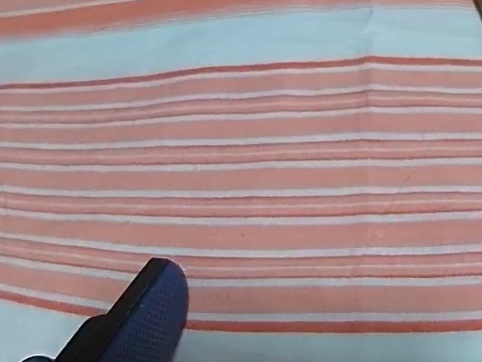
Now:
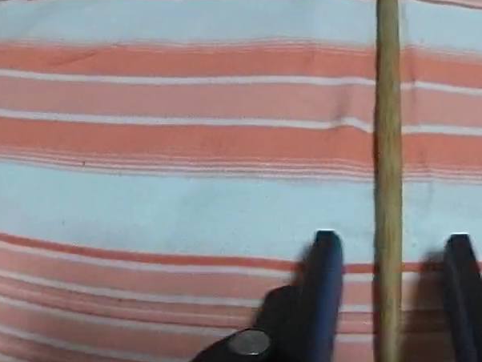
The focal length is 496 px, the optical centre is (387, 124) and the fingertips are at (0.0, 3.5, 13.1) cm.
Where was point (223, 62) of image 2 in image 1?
out of view
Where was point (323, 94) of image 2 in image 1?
out of view
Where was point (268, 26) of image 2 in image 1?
out of view
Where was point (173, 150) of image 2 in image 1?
[169, 9]
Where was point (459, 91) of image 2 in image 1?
out of view
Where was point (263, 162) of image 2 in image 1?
[238, 6]
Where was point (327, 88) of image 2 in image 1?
out of view
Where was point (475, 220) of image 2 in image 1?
[408, 31]
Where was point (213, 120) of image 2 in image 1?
out of view
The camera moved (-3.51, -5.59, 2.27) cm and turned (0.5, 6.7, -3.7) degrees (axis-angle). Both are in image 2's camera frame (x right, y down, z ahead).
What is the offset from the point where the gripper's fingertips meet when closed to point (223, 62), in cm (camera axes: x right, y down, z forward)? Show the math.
In image 1: out of view, so can't triangulate
Depth ≈ 16.0 cm
Right of the camera ≈ -5.5 cm
Down from the camera ≈ -2.1 cm
From the fingertips = (right, down, depth) − fingertips = (-5.5, -2.1, 16.0) − (0.0, 3.5, 13.1) = (-5.5, -5.6, 2.9) cm
Between the fingers? no
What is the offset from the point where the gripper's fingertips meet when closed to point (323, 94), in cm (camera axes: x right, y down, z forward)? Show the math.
In image 1: out of view, so can't triangulate
Depth ≈ 15.7 cm
Right of the camera = (x − centre x) × depth / focal length = (323 − 387) × 15.7 / 496 = -2.0 cm
Down from the camera = (y − centre y) × depth / focal length = (94 − 124) × 15.7 / 496 = -0.9 cm
From the fingertips = (right, down, depth) − fingertips = (-2.0, -0.9, 15.7) − (0.0, 3.5, 13.1) = (-2.0, -4.4, 2.6) cm
Between the fingers? no
